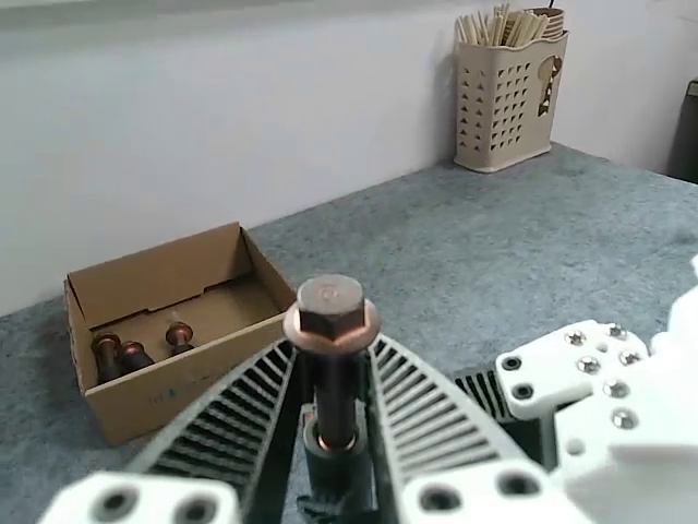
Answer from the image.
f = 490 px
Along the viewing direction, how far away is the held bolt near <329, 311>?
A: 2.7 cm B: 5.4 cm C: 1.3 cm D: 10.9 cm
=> D
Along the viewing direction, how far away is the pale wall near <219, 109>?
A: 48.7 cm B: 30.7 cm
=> A
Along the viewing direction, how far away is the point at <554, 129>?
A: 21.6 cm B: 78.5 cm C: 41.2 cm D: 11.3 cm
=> B
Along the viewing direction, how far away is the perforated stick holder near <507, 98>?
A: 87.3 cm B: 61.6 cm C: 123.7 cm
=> B
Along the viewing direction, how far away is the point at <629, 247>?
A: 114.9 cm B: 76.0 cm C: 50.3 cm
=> C
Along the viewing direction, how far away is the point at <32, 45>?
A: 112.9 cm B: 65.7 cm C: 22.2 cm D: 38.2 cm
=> D
